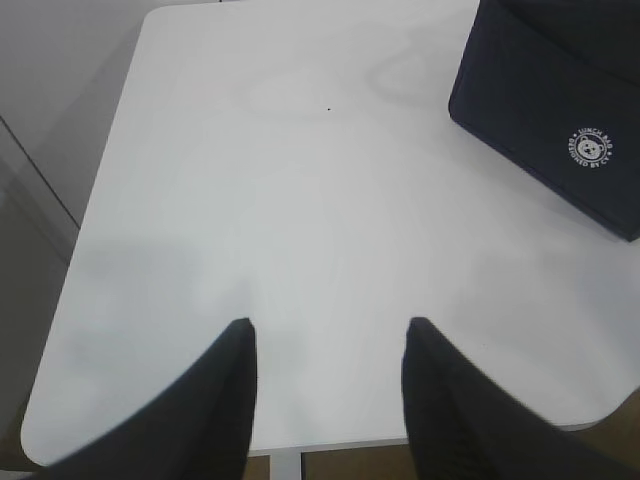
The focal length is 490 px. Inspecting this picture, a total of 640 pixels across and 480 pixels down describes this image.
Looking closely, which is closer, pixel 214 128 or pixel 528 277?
pixel 528 277

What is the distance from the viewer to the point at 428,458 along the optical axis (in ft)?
0.31

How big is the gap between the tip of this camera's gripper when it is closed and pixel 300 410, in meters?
0.21

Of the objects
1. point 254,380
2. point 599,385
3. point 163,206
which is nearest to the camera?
point 254,380

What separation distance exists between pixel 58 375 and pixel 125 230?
12.5 cm

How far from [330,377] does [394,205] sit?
0.509 ft

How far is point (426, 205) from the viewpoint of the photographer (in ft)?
1.33

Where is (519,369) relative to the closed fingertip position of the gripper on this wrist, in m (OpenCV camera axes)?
(0.124, 0.061, 0.194)

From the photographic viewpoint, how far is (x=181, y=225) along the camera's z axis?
41.2cm

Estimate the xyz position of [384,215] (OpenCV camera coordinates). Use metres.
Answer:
(0.053, -0.007, 0.402)

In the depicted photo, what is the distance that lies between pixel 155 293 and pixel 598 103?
34.0 centimetres

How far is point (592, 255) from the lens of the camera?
36.4 cm

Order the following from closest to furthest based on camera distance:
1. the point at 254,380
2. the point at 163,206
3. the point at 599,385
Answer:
the point at 254,380 < the point at 599,385 < the point at 163,206

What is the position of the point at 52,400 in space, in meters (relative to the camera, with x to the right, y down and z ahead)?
(-0.175, 0.116, 0.325)

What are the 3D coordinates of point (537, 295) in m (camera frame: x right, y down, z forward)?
(0.152, 0.050, 0.347)

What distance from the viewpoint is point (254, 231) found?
1.320ft

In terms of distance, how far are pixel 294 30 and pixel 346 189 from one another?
0.882ft

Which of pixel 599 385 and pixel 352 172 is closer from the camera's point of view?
pixel 599 385

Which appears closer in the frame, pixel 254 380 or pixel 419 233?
pixel 254 380

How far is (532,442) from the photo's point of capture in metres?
0.07

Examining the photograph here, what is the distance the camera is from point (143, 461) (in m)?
0.06

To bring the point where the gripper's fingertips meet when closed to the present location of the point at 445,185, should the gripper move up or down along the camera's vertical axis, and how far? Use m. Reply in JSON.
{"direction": "up", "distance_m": 0.064}

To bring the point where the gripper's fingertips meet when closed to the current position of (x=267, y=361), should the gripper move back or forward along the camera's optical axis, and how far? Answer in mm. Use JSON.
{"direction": "forward", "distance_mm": 210}

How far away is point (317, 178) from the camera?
435 mm

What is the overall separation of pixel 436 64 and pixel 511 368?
1.109 ft

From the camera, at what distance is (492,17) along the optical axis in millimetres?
368

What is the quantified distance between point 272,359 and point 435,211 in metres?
0.18
